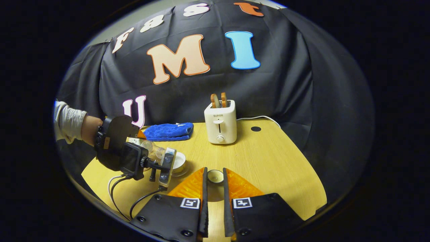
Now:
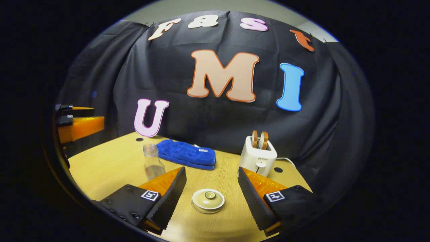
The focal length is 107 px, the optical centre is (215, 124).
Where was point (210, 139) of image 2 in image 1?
[187, 115]
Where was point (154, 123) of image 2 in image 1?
[139, 116]
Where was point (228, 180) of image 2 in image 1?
[201, 145]
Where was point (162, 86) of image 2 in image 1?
[136, 84]
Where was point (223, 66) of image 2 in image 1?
[174, 52]
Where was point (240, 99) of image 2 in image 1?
[196, 72]
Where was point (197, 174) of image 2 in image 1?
[174, 145]
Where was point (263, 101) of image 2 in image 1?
[219, 68]
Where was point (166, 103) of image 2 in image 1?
[144, 97]
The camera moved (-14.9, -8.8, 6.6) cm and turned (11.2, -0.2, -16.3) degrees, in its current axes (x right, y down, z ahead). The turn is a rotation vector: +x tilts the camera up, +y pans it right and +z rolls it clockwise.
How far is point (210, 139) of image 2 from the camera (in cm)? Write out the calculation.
Match in image 1: (187, 115)
Lens distortion: small
Corrected for the turn = (187, 115) rotated by (-11.2, 0.2, 16.3) degrees = (188, 128)
Disparity in x = 188 - 210 = -22 px
Pixels from centre = 188 - 215 = -27 px
Depth = (focal length * move right - pixels from centre * move ahead) / disparity = (107 * (-14.9) - (-27) * 6.6) / (-22) = (-1594.3 - (-178.2)) / (-22) = -1416.1 / (-22) = 64.4 cm
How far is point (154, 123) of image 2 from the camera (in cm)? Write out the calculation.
Match in image 1: (139, 116)
Lens distortion: too large to triangulate
Depth by eye: about 61.5 cm
